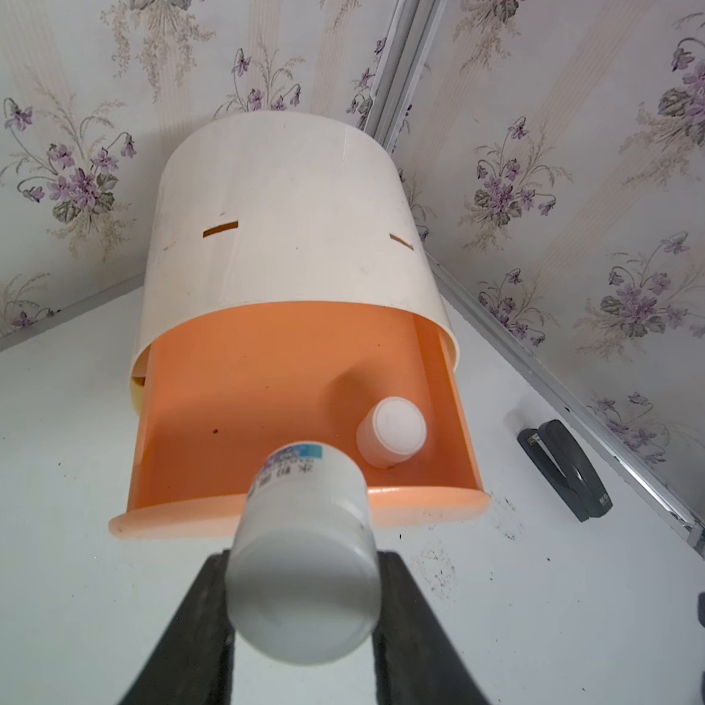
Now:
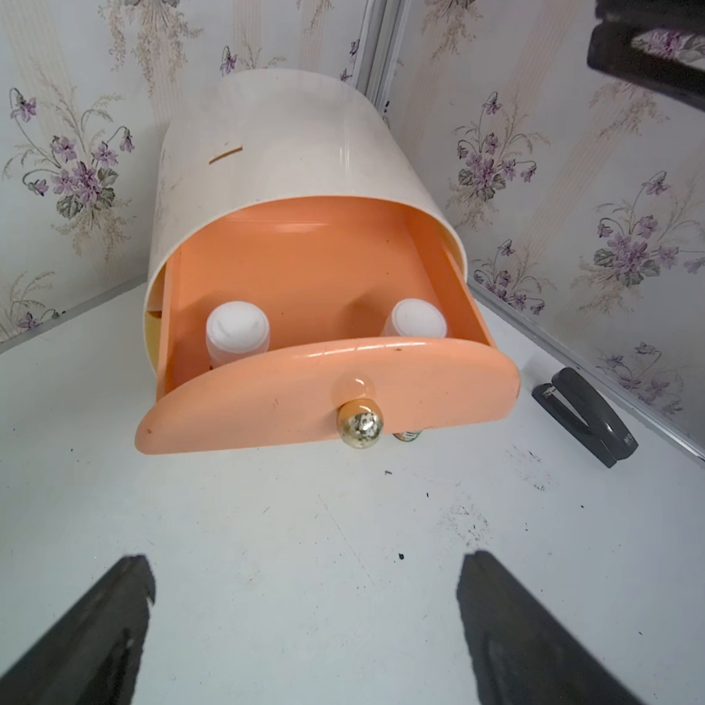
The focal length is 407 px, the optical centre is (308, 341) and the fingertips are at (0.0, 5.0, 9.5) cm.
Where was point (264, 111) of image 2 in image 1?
[266, 178]
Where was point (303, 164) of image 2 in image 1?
[298, 256]
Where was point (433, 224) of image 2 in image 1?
[427, 325]
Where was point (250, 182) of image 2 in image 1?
[241, 275]
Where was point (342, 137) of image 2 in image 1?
[342, 221]
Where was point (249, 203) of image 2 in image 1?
[237, 303]
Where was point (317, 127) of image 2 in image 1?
[318, 208]
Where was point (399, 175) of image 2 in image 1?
[398, 266]
